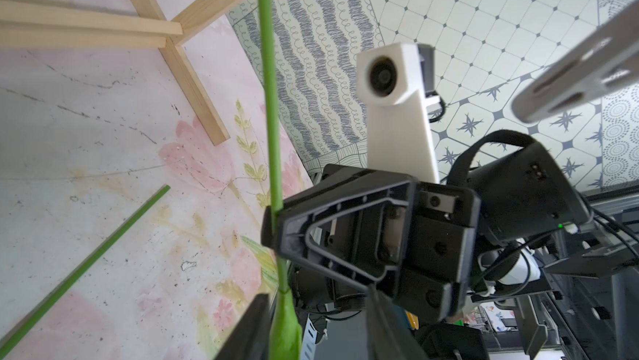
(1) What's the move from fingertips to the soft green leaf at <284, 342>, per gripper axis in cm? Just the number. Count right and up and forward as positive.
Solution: (-1.4, -1.8, -0.2)
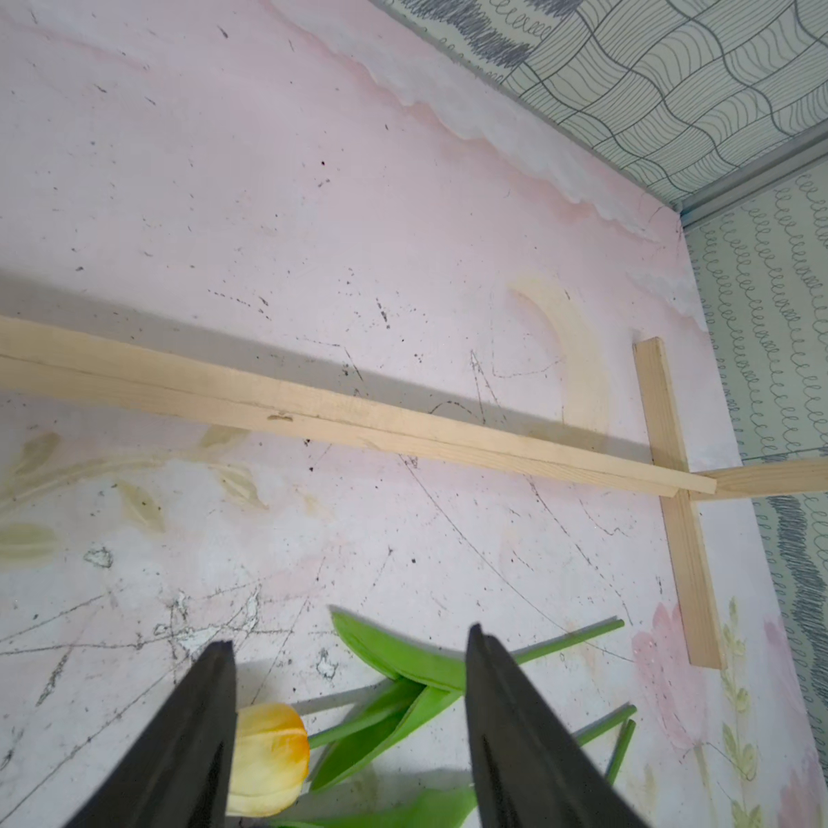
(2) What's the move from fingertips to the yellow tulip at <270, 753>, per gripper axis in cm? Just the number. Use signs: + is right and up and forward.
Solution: (-3.0, -9.6, 3.5)
